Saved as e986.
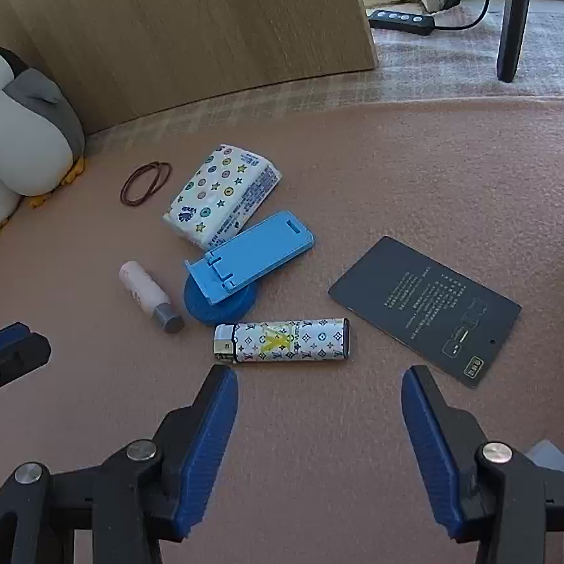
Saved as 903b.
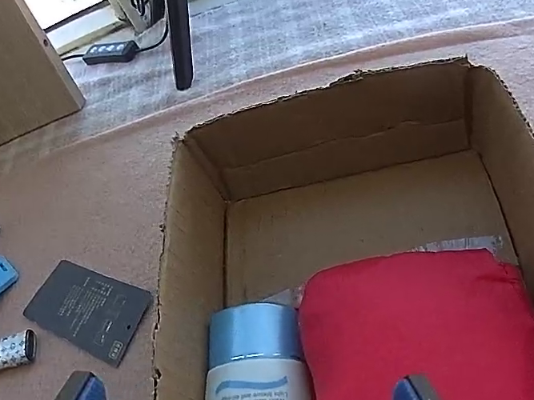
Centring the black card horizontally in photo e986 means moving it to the left.
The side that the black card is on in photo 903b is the left.
